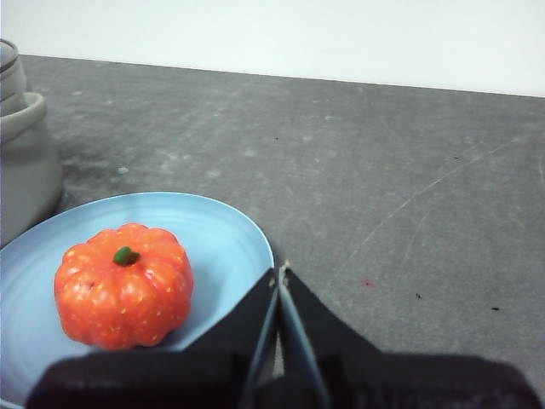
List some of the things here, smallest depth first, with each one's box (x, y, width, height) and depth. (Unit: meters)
orange pumpkin: [54, 223, 139, 126], 0.214 m
gray pot: [0, 40, 62, 206], 0.291 m
blue plate: [0, 193, 273, 213], 0.314 m

